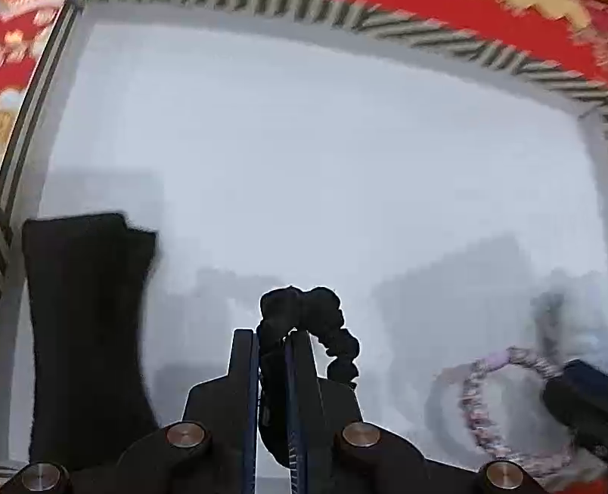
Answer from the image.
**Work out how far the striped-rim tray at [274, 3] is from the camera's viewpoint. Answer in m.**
0.209

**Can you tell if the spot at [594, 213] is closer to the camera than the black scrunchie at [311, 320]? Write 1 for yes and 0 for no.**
0

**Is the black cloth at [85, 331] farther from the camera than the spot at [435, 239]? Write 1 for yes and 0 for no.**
0

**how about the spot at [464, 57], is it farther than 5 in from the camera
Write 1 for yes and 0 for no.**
1

